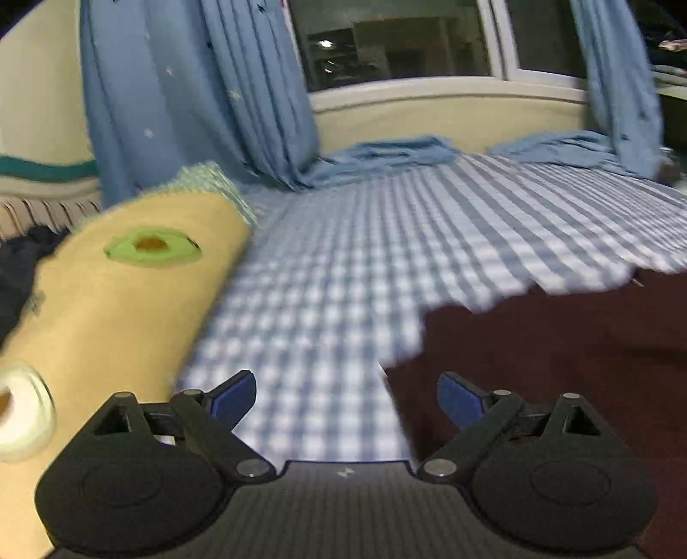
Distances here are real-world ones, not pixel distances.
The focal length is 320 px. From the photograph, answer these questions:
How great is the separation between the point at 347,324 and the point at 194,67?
3.319ft

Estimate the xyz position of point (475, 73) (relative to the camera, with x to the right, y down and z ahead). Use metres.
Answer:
(0.507, -0.891, 0.959)

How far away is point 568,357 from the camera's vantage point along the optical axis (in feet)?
0.807

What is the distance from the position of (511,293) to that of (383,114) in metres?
0.896

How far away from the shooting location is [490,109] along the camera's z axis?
0.936m

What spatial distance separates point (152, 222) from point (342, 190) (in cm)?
54.8

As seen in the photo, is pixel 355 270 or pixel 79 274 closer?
pixel 79 274

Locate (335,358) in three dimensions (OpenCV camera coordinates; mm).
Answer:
(-12, 61, 321)

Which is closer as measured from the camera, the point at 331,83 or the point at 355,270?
the point at 355,270

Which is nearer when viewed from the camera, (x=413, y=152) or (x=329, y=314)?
(x=329, y=314)

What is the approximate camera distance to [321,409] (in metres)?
0.270

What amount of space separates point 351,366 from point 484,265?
237 mm

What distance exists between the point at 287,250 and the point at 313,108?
0.691 metres

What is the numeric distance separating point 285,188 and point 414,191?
436 millimetres

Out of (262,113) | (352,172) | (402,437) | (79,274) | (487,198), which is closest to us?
(402,437)

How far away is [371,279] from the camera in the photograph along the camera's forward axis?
43.5cm

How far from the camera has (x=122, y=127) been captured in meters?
0.865

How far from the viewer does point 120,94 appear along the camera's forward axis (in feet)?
2.573

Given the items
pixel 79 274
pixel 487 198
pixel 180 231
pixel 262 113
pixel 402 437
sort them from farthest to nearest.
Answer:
1. pixel 262 113
2. pixel 487 198
3. pixel 180 231
4. pixel 79 274
5. pixel 402 437

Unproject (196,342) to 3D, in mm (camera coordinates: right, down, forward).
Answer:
(-199, 57, 384)

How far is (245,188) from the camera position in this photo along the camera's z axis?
40.57 inches

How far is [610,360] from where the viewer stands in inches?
9.00

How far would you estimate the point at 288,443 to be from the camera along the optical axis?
246 millimetres
